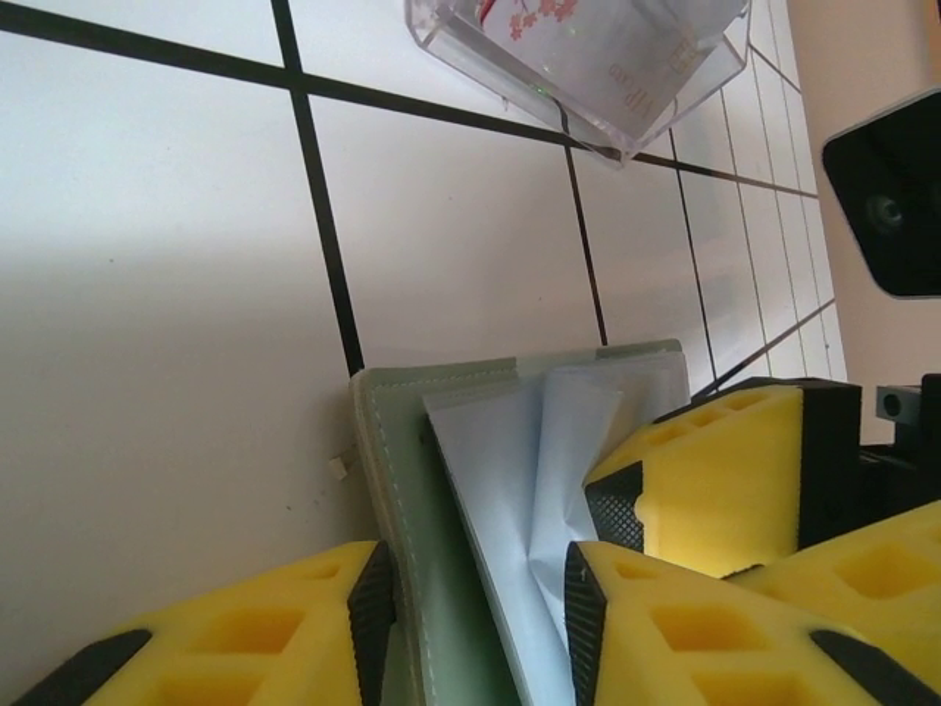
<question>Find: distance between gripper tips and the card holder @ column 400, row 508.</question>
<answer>approximately 2.0 centimeters</answer>
